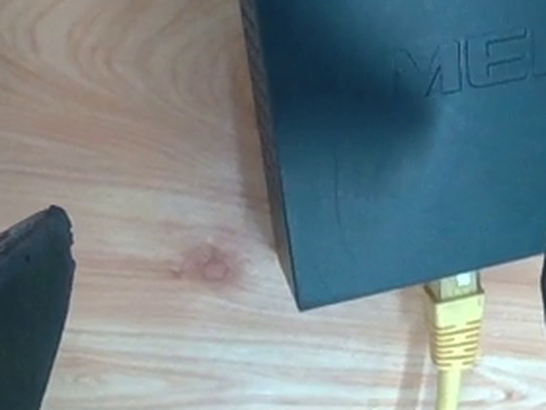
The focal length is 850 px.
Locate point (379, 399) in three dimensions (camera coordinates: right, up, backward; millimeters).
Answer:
(30, -54, -239)

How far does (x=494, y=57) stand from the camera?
0.17m

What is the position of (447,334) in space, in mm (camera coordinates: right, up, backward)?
(43, -32, -210)

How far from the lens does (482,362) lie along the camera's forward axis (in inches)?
9.45

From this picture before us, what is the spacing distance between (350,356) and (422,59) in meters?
0.09

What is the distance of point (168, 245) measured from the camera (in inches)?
8.07

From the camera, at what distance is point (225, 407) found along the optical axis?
230 millimetres

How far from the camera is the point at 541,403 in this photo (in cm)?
25.2

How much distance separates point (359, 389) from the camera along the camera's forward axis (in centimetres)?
23.6

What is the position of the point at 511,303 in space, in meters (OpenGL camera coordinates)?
(0.066, -0.027, -0.233)

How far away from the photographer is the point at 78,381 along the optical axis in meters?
0.22

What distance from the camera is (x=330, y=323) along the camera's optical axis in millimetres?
224

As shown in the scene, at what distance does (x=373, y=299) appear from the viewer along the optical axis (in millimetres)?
224

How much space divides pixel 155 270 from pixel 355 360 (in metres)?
0.06
